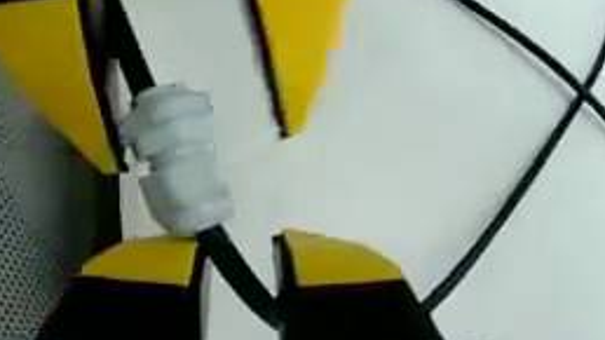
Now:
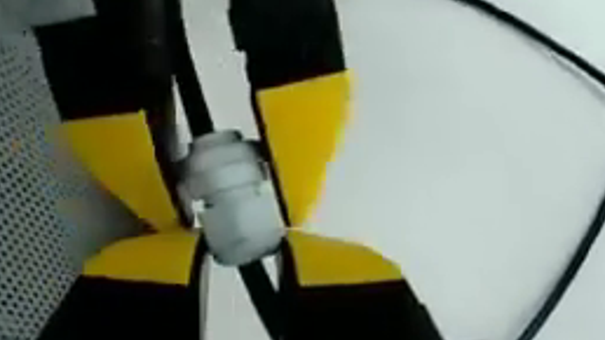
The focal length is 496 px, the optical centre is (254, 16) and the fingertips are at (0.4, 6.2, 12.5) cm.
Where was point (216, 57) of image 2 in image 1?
[156, 14]
